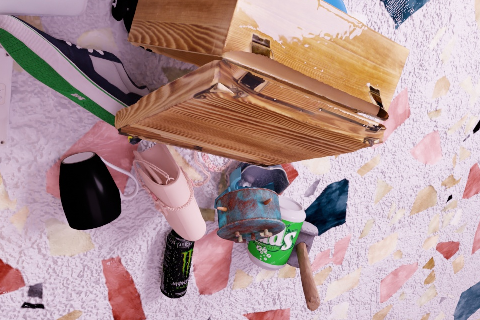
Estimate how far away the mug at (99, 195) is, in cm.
69.8
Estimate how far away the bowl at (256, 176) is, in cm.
85.8
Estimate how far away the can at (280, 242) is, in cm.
94.3
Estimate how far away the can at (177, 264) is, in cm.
87.1
